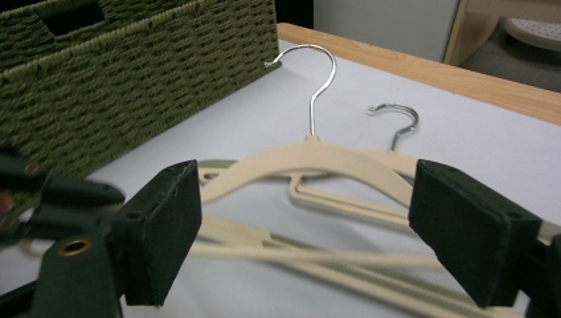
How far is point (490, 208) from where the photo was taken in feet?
0.23

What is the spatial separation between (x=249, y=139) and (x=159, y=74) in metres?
0.12

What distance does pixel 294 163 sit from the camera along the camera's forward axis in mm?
171

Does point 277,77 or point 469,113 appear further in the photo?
point 277,77

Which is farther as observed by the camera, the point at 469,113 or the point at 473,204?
the point at 469,113

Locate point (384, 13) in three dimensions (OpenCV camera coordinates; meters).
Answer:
(0.497, -0.689, 1.362)

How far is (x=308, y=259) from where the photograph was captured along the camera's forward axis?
0.673 ft

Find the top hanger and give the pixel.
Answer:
(318, 159)

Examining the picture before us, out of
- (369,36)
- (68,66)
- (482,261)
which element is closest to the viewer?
(482,261)

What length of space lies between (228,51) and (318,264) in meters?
0.27

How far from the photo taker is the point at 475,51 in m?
1.51

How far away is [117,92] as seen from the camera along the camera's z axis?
293 mm

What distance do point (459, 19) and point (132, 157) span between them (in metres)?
1.38

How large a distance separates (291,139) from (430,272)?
175 mm

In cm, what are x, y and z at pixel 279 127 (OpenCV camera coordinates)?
(0.0, -3.5, 32.6)

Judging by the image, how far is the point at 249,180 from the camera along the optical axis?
171mm

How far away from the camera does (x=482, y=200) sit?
7.2 centimetres

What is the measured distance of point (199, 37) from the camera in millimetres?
325
